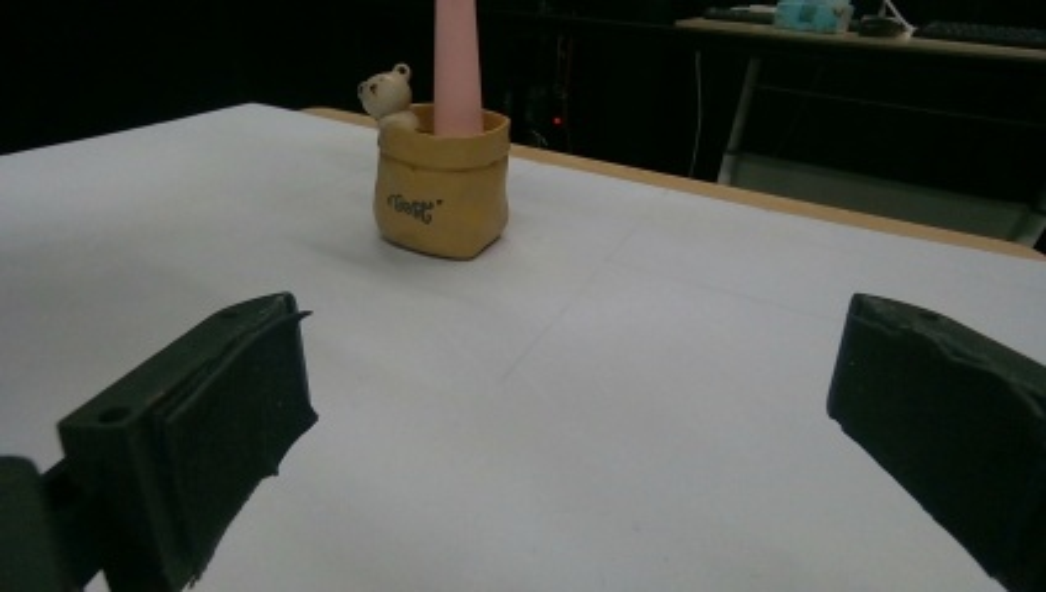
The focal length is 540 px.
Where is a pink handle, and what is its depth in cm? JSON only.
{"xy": [457, 62], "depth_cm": 29.8}
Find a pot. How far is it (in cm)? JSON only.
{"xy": [442, 196], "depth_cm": 30.5}
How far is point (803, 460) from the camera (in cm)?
20.2
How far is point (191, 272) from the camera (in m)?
0.304
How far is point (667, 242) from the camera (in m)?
0.362
